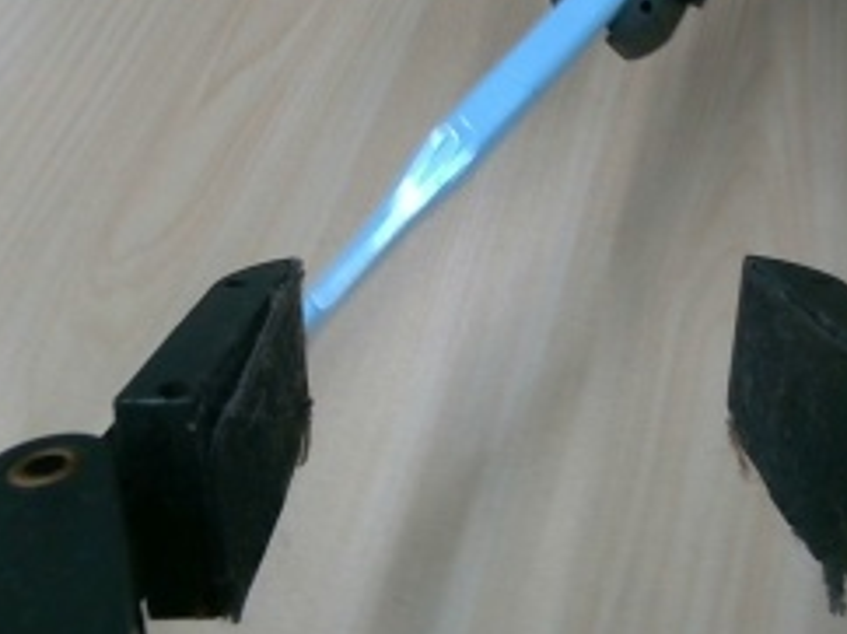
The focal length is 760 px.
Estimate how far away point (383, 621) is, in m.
0.19
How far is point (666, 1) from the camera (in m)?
0.17
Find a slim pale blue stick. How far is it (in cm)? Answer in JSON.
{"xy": [530, 68], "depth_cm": 16.8}
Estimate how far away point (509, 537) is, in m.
0.19
